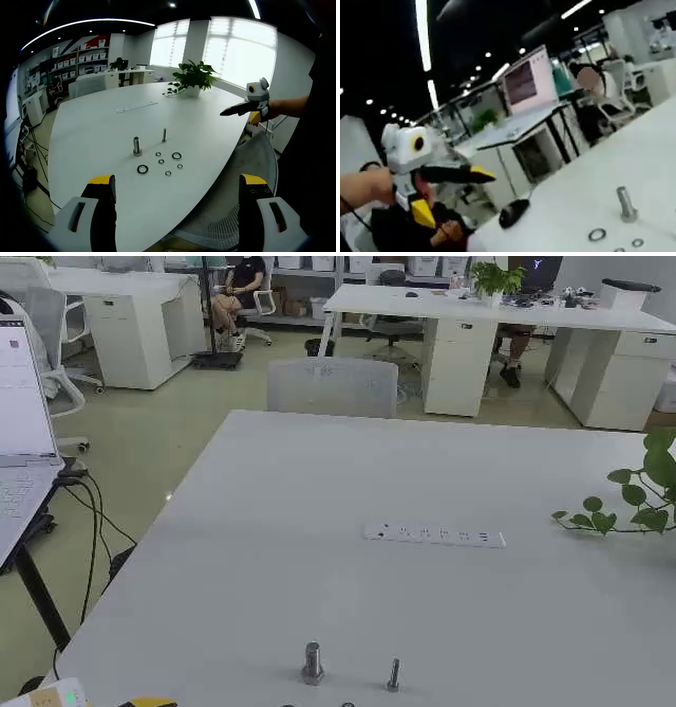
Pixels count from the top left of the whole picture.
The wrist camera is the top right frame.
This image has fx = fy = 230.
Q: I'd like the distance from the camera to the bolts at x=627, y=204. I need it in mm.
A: The bolts at x=627, y=204 sits about 339 mm away.
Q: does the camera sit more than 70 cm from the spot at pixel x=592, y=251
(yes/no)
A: No.
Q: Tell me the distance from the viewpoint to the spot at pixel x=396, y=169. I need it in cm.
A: The spot at pixel x=396, y=169 sits about 36.4 cm away.
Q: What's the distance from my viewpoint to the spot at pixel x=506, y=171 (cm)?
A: Maybe 212.5 cm.
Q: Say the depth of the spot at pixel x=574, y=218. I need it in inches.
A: I'd say 17.2 in.
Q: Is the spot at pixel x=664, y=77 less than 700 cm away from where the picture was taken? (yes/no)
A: Yes.
